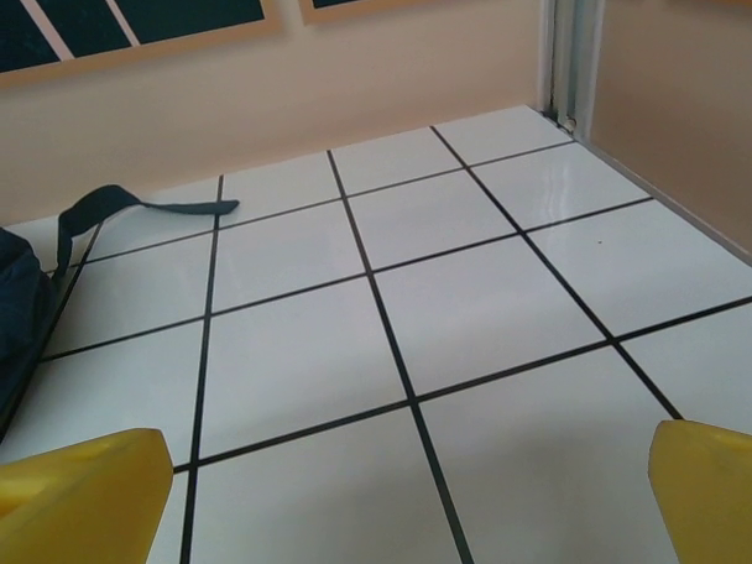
* **the backpack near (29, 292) side relative to gripper (left/right):** Left.
* **TCP approach distance the backpack:** 16.7 centimetres.
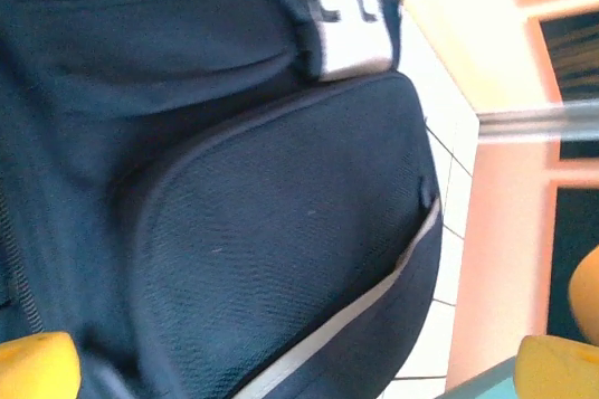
* **the zipper track near (2, 226) side relative to gripper (left/right):** Left.
* **TCP approach distance the backpack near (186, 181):** 6.6 centimetres.
